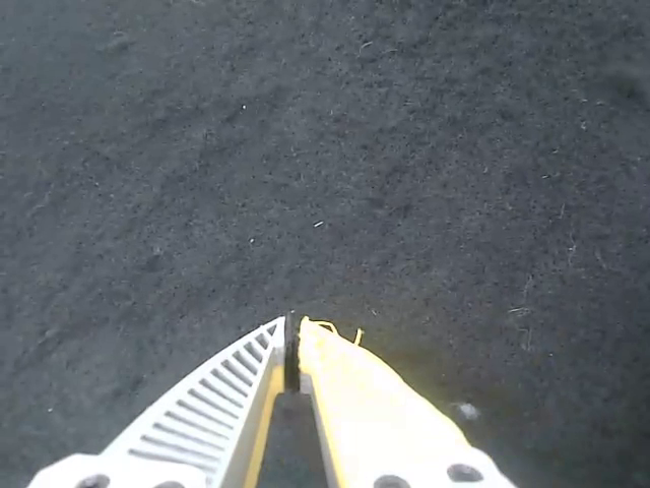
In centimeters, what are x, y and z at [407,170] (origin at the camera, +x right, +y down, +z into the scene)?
(3.5, -2.6, 17.4)

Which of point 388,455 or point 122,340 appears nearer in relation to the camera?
point 388,455

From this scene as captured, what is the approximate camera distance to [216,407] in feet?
0.31

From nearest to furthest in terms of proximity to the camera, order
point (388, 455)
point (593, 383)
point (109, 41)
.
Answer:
point (388, 455) < point (593, 383) < point (109, 41)

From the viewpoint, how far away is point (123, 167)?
0.18 meters

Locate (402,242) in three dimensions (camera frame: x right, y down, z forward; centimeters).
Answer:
(3.2, 0.1, 16.6)

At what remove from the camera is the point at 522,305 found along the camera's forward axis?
15.6 cm

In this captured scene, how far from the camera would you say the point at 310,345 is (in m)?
0.12

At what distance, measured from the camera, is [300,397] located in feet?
0.49

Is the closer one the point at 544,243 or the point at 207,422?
the point at 207,422

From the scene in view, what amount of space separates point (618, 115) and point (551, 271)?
0.229 feet

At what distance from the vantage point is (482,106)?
180mm

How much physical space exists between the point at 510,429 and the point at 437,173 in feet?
0.29

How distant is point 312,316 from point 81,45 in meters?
0.16

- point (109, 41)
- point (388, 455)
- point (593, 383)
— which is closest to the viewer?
point (388, 455)

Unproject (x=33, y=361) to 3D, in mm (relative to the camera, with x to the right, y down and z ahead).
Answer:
(-100, 43, 164)

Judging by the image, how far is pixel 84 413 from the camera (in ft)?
0.52

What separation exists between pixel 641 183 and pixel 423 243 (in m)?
0.08

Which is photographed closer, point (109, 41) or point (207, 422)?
point (207, 422)

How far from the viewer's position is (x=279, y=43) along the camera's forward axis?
19.6 cm

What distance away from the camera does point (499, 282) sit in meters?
0.16

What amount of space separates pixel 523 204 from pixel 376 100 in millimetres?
69

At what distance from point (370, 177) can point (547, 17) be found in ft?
0.34
